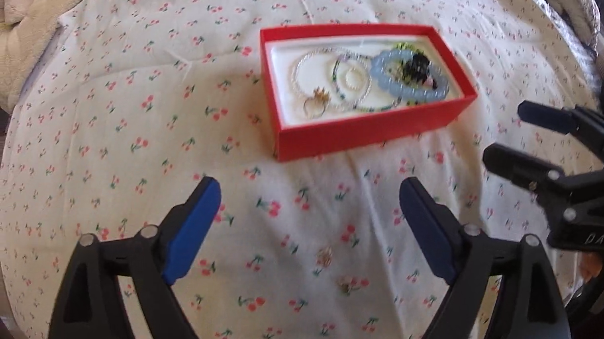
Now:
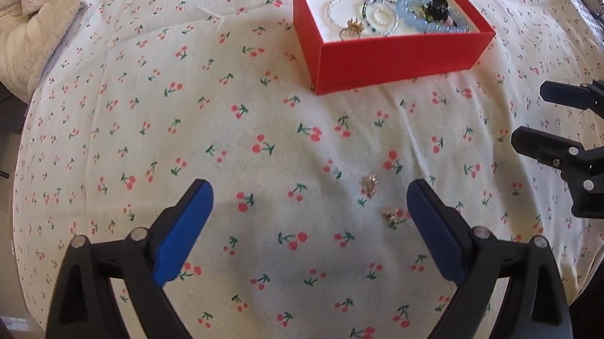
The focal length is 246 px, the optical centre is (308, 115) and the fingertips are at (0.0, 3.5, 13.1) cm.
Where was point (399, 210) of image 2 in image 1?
[353, 278]
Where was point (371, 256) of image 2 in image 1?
[324, 318]
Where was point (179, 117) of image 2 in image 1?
[145, 177]
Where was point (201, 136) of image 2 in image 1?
[165, 201]
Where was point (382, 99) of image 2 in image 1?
[346, 169]
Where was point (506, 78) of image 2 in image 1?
[484, 138]
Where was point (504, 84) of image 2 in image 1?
[481, 145]
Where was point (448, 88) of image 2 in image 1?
[419, 153]
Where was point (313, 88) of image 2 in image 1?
[275, 155]
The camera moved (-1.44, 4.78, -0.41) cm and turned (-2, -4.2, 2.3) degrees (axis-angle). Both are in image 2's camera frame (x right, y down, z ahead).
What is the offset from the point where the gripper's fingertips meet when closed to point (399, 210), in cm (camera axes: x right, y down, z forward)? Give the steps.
Match in image 1: (353, 278)
Lens distortion: too large to triangulate
Depth by eye ≈ 15.3 cm
Right of the camera ≈ 6.3 cm
Down from the camera ≈ 6.6 cm
From the fingertips = (right, down, depth) - fingertips = (6.3, 6.6, 15.3) - (0.0, 3.5, 13.1) = (6.3, 3.1, 2.2) cm
Would the fingertips close on that exact spot? no
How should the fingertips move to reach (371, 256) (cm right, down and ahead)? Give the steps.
Match in image 1: (324, 318)
Lens distortion: too large to triangulate
Depth by eye ≈ 13.7 cm
Right of the camera ≈ 4.1 cm
Down from the camera ≈ 9.2 cm
From the fingertips = (right, down, depth) - fingertips = (4.1, 9.2, 13.7) - (0.0, 3.5, 13.1) = (4.1, 5.7, 0.6) cm
Would the fingertips close on that exact spot? no
